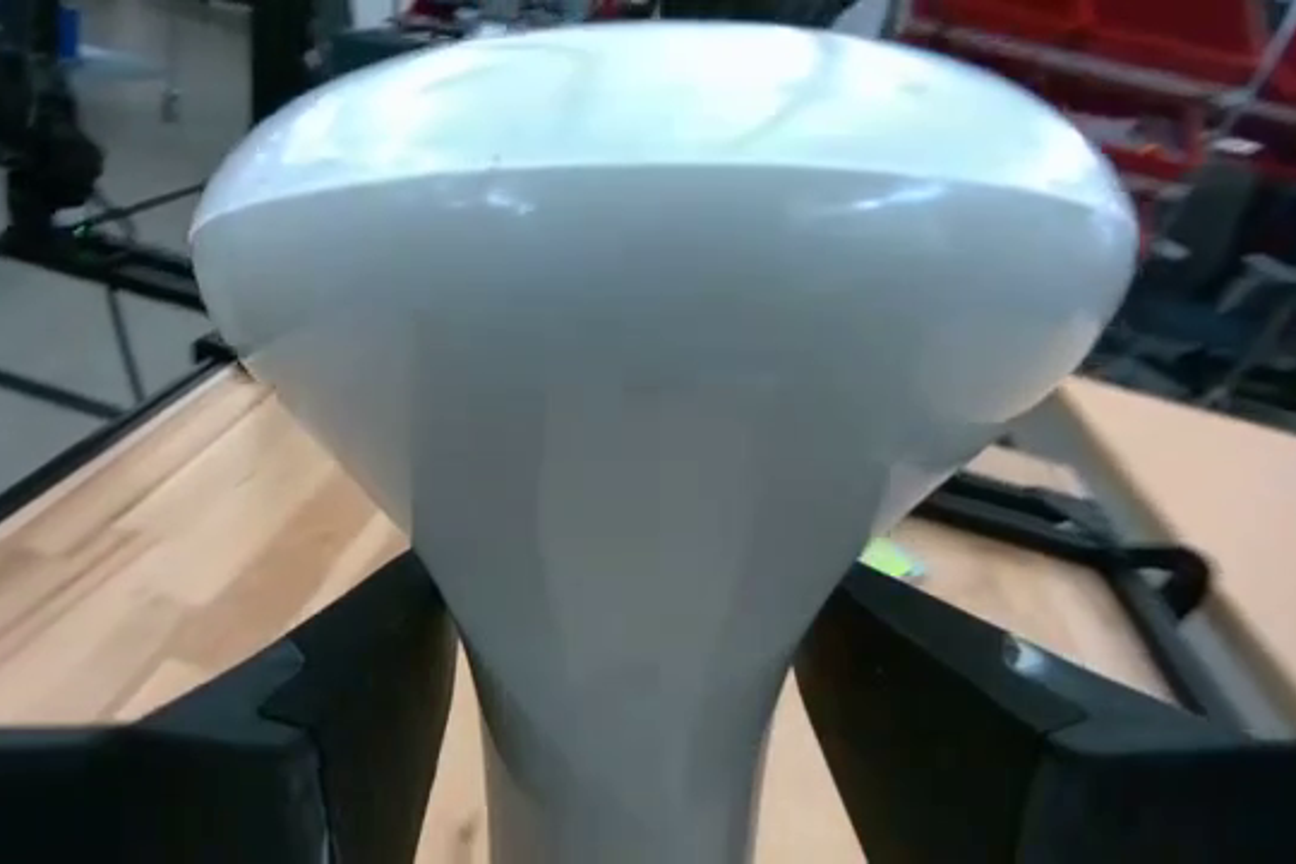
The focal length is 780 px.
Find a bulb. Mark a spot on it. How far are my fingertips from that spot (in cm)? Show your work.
Where the fingertips would meet: pixel (624, 567), depth ≈ 10.9 cm
Bulb: pixel (654, 286), depth ≈ 5.9 cm
Ahead = object depth − fingertip depth = 5.9 − 10.9 = -5.0 cm
Right of the fingertips ≈ -0.3 cm
Down from the fingertips ≈ -3.0 cm
Total distance = √(ahead² + right² + down²) = √((-5.0)² + (-0.3)² + (-3.0)²) = 5.8 cm
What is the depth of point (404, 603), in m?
0.082
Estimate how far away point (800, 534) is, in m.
0.071
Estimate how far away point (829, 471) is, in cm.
6.8
